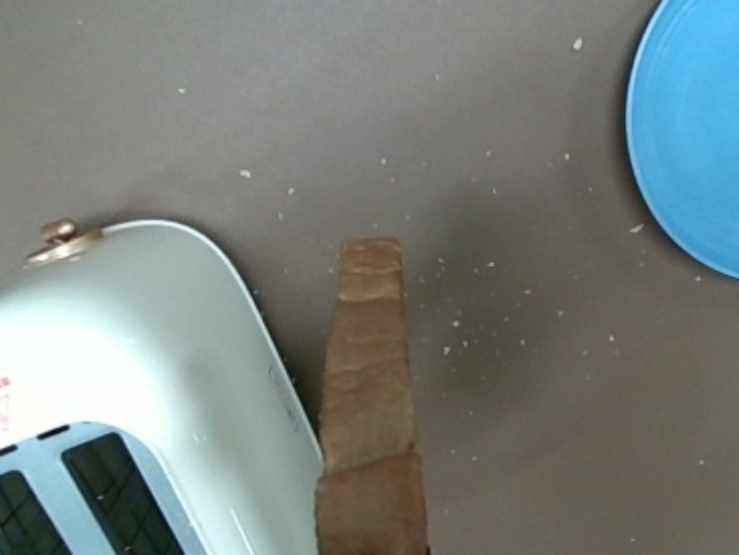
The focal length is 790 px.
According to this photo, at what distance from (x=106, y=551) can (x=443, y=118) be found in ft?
0.898

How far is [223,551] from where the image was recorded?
0.313 meters

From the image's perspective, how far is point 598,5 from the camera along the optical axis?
1.384 feet

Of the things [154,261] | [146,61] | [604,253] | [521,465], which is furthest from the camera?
[521,465]

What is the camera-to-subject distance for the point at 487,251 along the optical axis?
45.4 centimetres

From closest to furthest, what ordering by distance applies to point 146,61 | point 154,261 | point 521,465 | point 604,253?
point 154,261
point 146,61
point 604,253
point 521,465

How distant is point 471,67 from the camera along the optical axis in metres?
0.429

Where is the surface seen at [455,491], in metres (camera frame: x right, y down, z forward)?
(0.055, 0.135, 0.489)

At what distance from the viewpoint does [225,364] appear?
1.166 feet

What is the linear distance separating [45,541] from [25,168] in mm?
202

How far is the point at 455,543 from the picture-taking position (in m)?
0.498

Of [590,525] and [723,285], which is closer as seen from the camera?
[723,285]

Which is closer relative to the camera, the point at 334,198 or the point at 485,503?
the point at 334,198

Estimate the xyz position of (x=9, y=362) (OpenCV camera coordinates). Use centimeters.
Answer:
(-13.2, 3.1, 29.6)

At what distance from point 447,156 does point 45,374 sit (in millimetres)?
242

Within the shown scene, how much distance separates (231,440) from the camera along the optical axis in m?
0.324

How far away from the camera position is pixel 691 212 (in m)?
0.438

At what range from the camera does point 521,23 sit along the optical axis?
0.424m

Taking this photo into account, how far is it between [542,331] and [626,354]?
5.6cm

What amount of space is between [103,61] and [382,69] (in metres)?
0.148

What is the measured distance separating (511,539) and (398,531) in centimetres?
39.9

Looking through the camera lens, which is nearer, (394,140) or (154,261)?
(154,261)

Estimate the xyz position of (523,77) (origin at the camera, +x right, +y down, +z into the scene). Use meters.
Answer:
(0.086, -0.111, 0.431)
